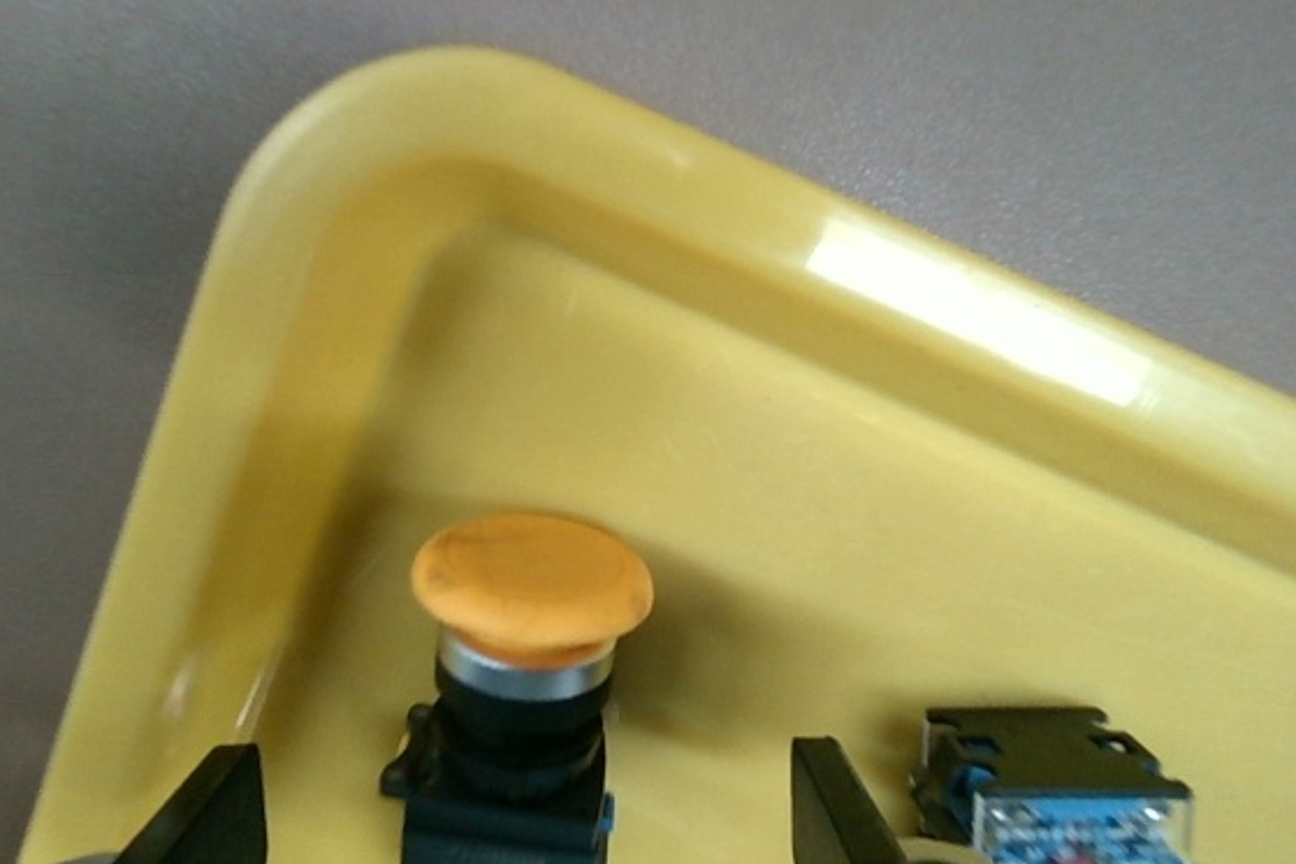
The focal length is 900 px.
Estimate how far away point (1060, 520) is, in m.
0.160
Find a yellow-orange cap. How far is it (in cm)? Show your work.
Pixel: (532, 589)
Opposite edges: (414, 573), (650, 607)
Apparent size = √((650 − 414)² + (607 − 573)²) = 238 px
Actual size ≈ 3.8 cm
Distance from the camera = focal length × actual size ÷ apparent size = 900 × 3.8 ÷ 238 = 14.4 cm
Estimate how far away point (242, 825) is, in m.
0.140
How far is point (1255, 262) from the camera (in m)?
0.149
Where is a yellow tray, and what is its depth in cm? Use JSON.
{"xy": [909, 485], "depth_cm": 16.1}
